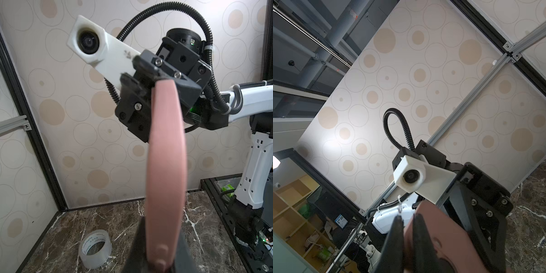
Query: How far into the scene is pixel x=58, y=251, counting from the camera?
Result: Approximately 59.6 cm
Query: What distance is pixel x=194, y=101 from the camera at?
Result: Approximately 13.8 cm
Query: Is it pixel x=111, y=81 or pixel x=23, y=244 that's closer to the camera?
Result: Pixel x=111, y=81
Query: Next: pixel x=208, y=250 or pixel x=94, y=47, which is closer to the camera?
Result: Pixel x=94, y=47
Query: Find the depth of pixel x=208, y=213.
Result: Approximately 57.2 cm
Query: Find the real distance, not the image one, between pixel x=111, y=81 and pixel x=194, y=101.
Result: Approximately 9.3 cm
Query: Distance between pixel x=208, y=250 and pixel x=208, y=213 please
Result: Approximately 14.2 cm
